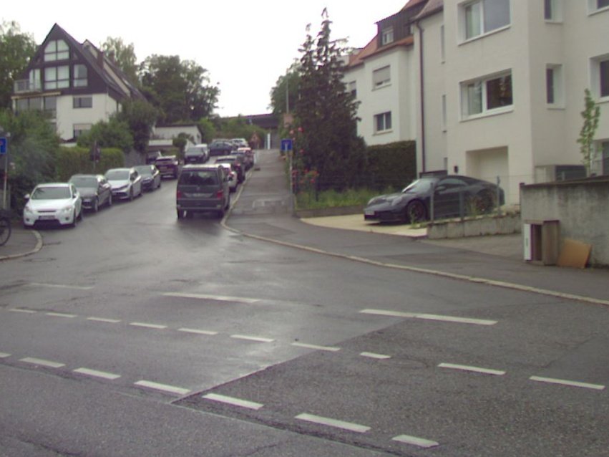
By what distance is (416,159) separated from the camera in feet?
118

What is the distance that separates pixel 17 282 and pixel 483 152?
21.5m

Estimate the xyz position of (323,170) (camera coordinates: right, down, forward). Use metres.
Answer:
(0.74, -2.43, 31.63)

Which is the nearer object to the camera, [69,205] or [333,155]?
[69,205]

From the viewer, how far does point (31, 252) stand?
17409 mm

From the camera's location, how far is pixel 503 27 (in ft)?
91.8

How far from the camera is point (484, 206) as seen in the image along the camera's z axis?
23.1m

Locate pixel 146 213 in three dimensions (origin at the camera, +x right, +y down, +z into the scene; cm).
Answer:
(-668, -57, 2968)

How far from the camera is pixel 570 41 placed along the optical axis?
88.5 ft

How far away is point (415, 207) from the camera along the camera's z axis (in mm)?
21933

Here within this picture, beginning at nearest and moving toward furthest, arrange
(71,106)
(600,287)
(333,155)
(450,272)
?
(600,287), (450,272), (333,155), (71,106)

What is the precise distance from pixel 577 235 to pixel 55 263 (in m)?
10.4

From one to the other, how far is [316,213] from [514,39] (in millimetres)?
9224

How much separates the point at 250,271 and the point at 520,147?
1662 centimetres

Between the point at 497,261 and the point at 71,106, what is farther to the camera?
the point at 71,106

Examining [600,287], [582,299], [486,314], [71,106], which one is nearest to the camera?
[486,314]

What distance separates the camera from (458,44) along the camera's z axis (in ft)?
97.8

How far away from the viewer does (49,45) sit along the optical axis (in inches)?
2592

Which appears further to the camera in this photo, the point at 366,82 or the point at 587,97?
the point at 366,82

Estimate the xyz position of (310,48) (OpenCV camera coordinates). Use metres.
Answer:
(0.19, -7.97, 32.87)

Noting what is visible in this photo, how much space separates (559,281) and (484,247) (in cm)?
592

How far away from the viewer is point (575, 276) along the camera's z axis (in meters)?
12.0

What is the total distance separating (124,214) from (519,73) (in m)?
16.0
